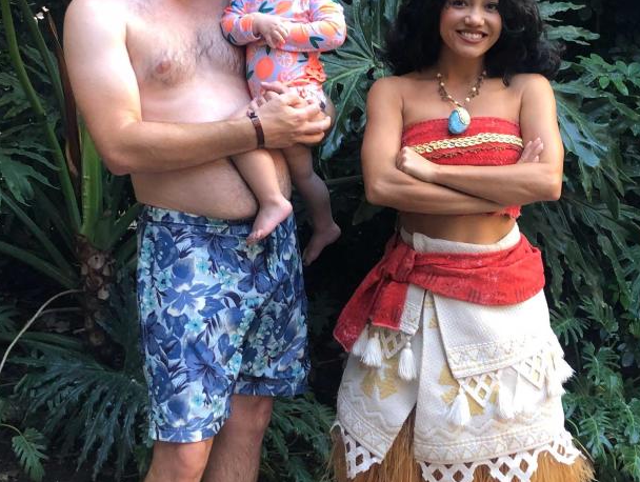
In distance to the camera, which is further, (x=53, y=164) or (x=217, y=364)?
(x=53, y=164)

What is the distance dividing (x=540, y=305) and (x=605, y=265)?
1.28 meters

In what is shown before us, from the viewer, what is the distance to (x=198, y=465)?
2458mm

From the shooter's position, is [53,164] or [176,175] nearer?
[176,175]

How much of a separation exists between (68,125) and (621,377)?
7.87 feet

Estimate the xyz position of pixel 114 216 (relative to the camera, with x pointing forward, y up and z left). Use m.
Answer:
(3.59, 0.10, 0.80)

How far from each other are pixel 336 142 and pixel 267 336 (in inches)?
27.7

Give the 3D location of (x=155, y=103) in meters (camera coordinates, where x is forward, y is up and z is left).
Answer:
(2.34, 0.35, 0.42)

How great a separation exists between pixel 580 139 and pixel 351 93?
30.1 inches

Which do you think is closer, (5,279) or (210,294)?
(210,294)

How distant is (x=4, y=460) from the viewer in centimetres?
358

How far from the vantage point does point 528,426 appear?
2543 millimetres

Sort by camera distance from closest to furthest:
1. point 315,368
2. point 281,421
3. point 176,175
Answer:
point 176,175, point 281,421, point 315,368

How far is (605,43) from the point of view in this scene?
4.25 m

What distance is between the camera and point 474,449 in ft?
8.26

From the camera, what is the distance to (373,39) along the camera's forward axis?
3.22 metres

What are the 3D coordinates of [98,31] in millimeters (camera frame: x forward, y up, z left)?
(2188, 502, 530)

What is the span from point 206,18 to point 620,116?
179cm

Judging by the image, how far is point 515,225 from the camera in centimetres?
265

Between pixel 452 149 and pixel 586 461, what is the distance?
3.97 ft

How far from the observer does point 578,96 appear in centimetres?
315

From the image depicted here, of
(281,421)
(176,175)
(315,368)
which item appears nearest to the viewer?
(176,175)

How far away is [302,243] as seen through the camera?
4.02 m
